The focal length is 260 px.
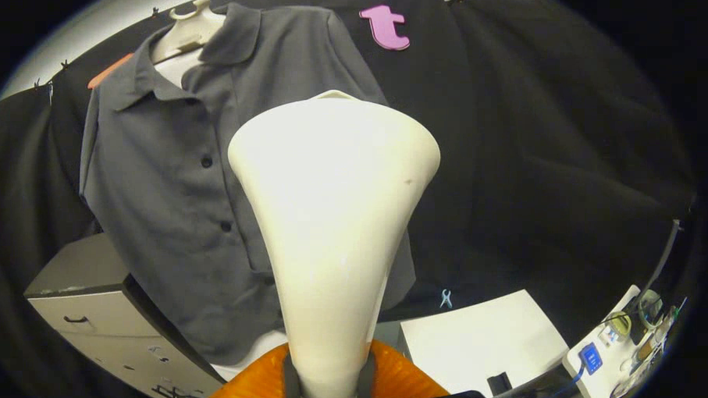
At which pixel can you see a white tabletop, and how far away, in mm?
[486,340], 546 mm

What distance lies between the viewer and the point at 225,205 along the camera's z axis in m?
0.292

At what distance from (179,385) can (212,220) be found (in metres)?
0.632

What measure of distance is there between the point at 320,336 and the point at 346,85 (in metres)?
0.292

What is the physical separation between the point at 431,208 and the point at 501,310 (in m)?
0.571

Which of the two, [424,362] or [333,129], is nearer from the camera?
[333,129]

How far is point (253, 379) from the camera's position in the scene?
0.241 ft

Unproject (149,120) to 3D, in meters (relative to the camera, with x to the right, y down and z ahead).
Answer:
(-0.261, -0.136, 0.244)

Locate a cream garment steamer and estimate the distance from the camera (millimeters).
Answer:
[334,219], 97 millimeters

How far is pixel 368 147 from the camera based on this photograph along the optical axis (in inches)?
4.14

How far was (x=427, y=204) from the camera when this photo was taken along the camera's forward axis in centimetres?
107.5

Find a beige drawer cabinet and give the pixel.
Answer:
(96,313)

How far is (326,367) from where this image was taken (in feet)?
0.284

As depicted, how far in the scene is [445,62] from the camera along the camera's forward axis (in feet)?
2.827

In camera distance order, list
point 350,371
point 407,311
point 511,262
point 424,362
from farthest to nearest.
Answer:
point 407,311
point 511,262
point 424,362
point 350,371

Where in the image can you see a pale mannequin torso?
(190,32)

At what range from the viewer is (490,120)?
0.876m

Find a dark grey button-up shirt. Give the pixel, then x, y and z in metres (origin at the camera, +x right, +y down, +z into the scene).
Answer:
(174, 180), at (-0.229, -0.037, 0.273)

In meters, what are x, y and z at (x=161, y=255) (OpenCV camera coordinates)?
(-0.278, 0.083, 0.287)

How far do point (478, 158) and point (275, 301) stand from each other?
0.973 metres

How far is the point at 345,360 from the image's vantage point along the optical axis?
9.0cm

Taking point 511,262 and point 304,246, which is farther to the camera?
point 511,262
